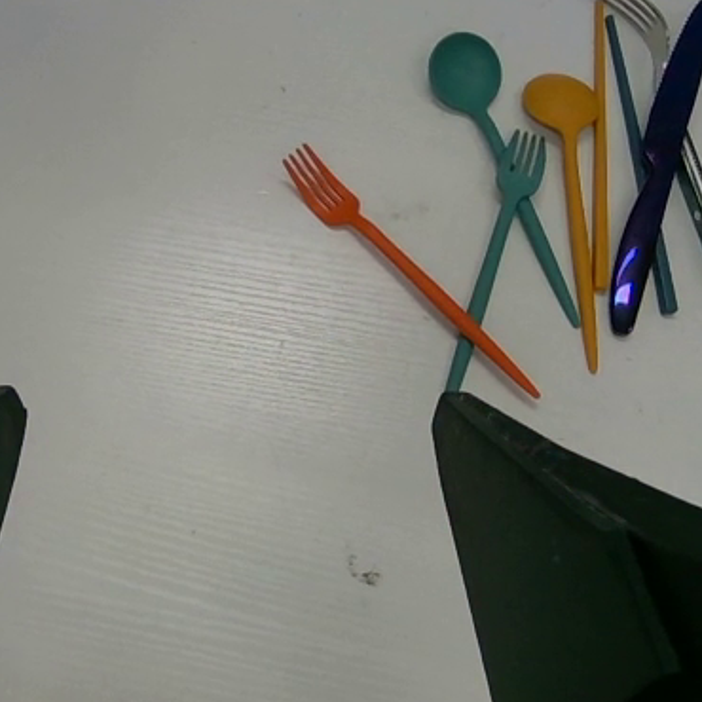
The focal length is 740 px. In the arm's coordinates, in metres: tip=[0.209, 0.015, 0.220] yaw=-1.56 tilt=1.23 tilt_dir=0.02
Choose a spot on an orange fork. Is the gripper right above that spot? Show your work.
Orange fork: at (319, 186)
Going straight down, the gripper lands at: (256, 509)
Gap right in the picture ≈ 0.033 m
Gap up in the picture ≈ 0.169 m
Picture right, in the arm's axes = (cos(yaw), sin(yaw)) = (cos(-1.56), sin(-1.56)) = (0.011, -1.000)
Picture up, in the arm's axes = (-sin(yaw), cos(yaw)) = (1.000, 0.011)
Move = gap right × picture right + gap up × picture up = 0.033 × (0.011, -1.000) + 0.169 × (1.000, 0.011) = (0.169, -0.031) m
Goal = tip + move = (0.209, 0.015) + (0.169, -0.031) = (0.378, -0.016) m
Distance to move = √(0.169² + (-0.031)²) = 0.172 m
Lined up (within 0.02 m)? 0.172 ≥ 0.02, so no
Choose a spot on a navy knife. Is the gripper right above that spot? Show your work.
Navy knife: at (685, 67)
Going straight down, the gripper lands at: (256, 509)
Gap right in the picture ≈ 0.232 m
Gap up in the picture ≈ 0.230 m
Picture right, in the arm's axes = (cos(yaw), sin(yaw)) = (cos(-1.56), sin(-1.56)) = (0.011, -1.000)
Picture up, in the arm's axes = (-sin(yaw), cos(yaw)) = (1.000, 0.011)
Move = gap right × picture right + gap up × picture up = 0.232 × (0.011, -1.000) + 0.230 × (1.000, 0.011) = (0.233, -0.229) m
Goal = tip + move = (0.209, 0.015) + (0.233, -0.229) = (0.442, -0.214) m
Distance to move = √(0.233² + (-0.229)²) = 0.327 m
Lined up (within 0.02 m)? 0.327 ≥ 0.02, so no
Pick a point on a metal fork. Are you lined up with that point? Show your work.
Metal fork: at (627, 0)
Going straight down, the gripper lands at: (256, 509)
Gap right in the picture ≈ 0.217 m
Gap up in the picture ≈ 0.290 m
Picture right, in the arm's axes = (cos(yaw), sin(yaw)) = (cos(-1.56), sin(-1.56)) = (0.011, -1.000)
Picture up, in the arm's axes = (-sin(yaw), cos(yaw)) = (1.000, 0.011)
Move = gap right × picture right + gap up × picture up = 0.217 × (0.011, -1.000) + 0.290 × (1.000, 0.011) = (0.292, -0.214) m
Goal = tip + move = (0.209, 0.015) + (0.292, -0.214) = (0.501, -0.199) m
Distance to move = √(0.292² + (-0.214)²) = 0.362 m
Lined up (within 0.02 m)? 0.362 ≥ 0.02, so no
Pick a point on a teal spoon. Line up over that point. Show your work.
Teal spoon: at (465, 71)
Going straight down, the gripper lands at: (256, 509)
Gap right in the picture ≈ 0.116 m
Gap up in the picture ≈ 0.235 m
Picture right, in the arm's axes = (cos(yaw), sin(yaw)) = (cos(-1.56), sin(-1.56)) = (0.011, -1.000)
Picture up, in the arm's axes = (-sin(yaw), cos(yaw)) = (1.000, 0.011)
Move = gap right × picture right + gap up × picture up = 0.116 × (0.011, -1.000) + 0.235 × (1.000, 0.011) = (0.236, -0.113) m
Goal = tip + move = (0.209, 0.015) + (0.236, -0.113) = (0.445, -0.098) m
Distance to move = √(0.236² + (-0.113)²) = 0.262 m
Already lined up (within 0.02 m)? 0.262 ≥ 0.02, so no
